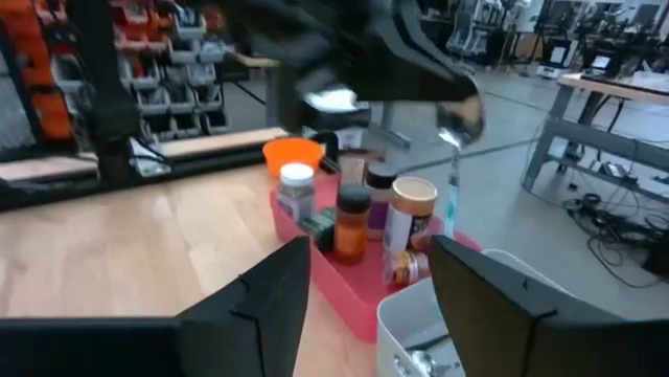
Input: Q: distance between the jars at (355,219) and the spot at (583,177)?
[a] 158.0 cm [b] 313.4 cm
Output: [b] 313.4 cm
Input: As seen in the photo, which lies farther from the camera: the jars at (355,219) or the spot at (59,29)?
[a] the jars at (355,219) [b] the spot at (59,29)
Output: [b] the spot at (59,29)
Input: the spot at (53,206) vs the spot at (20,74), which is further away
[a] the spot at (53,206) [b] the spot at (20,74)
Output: [b] the spot at (20,74)
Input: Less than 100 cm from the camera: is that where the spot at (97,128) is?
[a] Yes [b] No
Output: [a] Yes
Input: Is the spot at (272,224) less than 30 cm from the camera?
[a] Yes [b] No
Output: [b] No
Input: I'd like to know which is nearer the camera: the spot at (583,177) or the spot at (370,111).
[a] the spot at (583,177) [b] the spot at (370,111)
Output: [b] the spot at (370,111)
